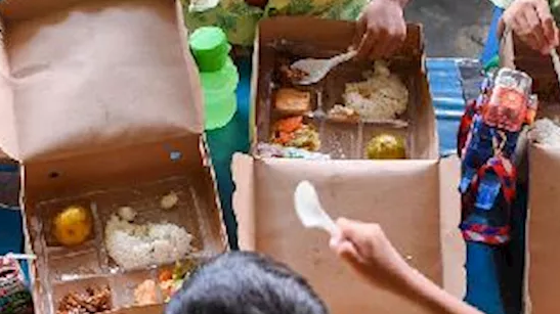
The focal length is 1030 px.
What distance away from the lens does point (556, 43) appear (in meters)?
1.94

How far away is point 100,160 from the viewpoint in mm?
1712

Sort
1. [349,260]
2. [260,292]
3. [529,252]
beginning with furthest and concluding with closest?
1. [529,252]
2. [349,260]
3. [260,292]

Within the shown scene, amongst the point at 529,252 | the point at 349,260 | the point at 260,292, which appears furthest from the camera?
the point at 529,252

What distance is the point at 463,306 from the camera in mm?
1447

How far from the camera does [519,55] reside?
1.97m

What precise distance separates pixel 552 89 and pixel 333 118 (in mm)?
416

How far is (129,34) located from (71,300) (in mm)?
464

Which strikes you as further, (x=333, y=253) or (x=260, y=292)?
(x=333, y=253)

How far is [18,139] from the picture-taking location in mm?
1667

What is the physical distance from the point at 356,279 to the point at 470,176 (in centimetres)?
31

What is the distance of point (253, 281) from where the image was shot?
3.93 ft

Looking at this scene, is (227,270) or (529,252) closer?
(227,270)

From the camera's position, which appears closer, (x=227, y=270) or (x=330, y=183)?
(x=227, y=270)

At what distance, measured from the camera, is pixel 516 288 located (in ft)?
5.72

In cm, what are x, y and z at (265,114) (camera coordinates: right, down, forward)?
(-3, -8, 189)

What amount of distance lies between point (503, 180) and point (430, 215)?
0.50ft

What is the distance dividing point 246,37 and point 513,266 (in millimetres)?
704

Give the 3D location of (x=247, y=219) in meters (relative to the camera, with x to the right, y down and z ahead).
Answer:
(-0.05, 0.10, 1.64)

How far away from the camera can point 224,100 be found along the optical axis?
1.84 m

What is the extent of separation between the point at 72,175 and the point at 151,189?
0.15m

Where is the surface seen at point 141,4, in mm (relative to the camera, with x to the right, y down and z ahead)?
(-243, -268, 1794)

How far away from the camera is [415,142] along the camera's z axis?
74.2 inches
